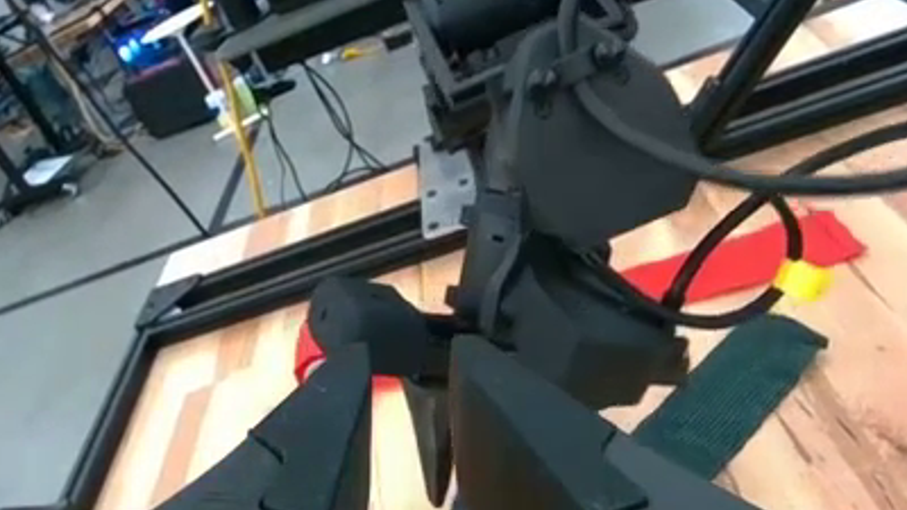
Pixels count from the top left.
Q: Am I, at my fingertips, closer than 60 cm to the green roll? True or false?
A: True.
